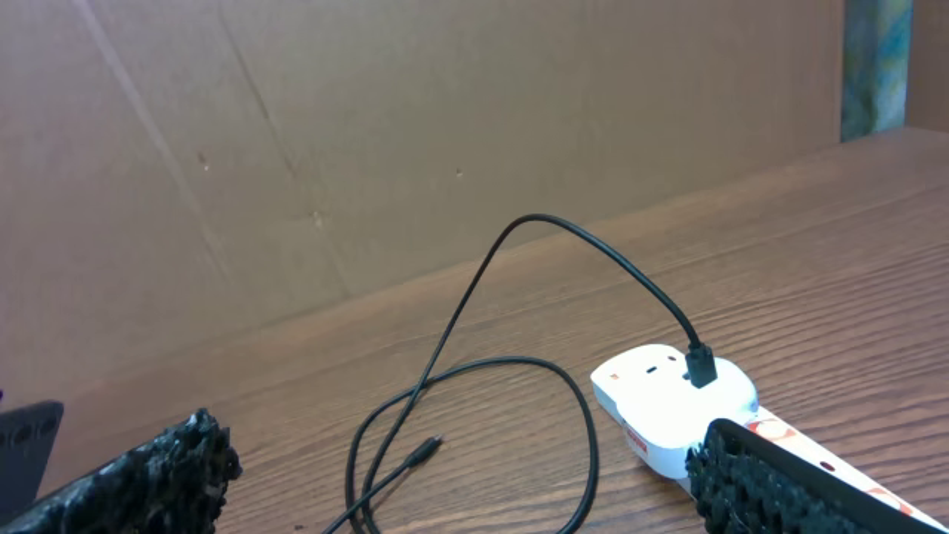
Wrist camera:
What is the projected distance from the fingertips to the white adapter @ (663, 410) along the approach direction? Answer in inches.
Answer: 5.3 in.
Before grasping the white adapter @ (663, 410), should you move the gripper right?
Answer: Yes.
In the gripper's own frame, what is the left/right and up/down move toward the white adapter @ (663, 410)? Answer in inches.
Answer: 4.1 in right / 4.3 in down.
